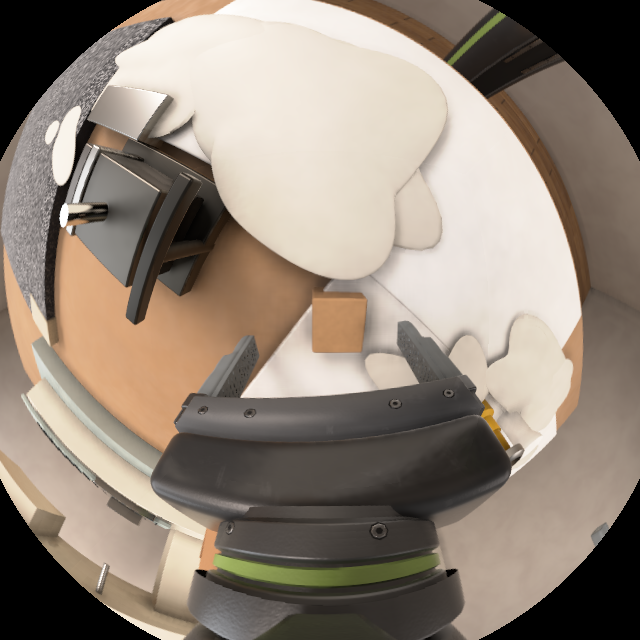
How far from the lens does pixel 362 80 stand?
86 millimetres

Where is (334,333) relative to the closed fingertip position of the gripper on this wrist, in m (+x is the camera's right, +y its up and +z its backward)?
(0.006, 0.005, 0.003)

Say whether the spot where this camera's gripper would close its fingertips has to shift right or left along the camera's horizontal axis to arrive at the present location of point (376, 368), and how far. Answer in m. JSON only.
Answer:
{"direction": "right", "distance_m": 0.045}

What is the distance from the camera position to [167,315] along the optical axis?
18.9 cm

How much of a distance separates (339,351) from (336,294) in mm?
44

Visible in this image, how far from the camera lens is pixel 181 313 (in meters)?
0.19

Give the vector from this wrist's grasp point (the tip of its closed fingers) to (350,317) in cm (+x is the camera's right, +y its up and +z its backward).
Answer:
(1.7, 1.7, 0.7)

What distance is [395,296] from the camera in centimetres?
16.6

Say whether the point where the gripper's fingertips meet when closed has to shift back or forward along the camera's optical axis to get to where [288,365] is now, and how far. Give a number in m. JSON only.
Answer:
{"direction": "forward", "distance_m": 0.030}

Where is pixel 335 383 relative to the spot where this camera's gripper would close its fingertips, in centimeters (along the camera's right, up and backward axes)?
(1.0, -4.6, -3.8)

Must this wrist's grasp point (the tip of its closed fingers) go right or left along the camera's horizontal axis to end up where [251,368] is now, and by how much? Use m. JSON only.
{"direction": "left", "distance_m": 0.054}

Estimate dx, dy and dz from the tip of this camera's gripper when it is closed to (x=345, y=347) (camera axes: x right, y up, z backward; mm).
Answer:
(15, -6, -2)

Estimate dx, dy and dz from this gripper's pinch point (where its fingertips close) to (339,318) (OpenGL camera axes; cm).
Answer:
(0.9, 1.6, 0.7)

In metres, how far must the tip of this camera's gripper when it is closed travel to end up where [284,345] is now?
0.04

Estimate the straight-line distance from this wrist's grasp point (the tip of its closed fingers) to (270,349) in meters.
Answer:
0.07

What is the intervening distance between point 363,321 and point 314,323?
0.04 metres

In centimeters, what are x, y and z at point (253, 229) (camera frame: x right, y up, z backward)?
(-4.7, 6.3, -13.7)

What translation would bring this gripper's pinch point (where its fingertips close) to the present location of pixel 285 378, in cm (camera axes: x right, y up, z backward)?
(-3.8, -4.0, -3.6)

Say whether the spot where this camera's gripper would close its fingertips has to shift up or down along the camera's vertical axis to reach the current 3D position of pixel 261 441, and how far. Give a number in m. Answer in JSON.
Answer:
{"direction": "down", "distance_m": 0.022}
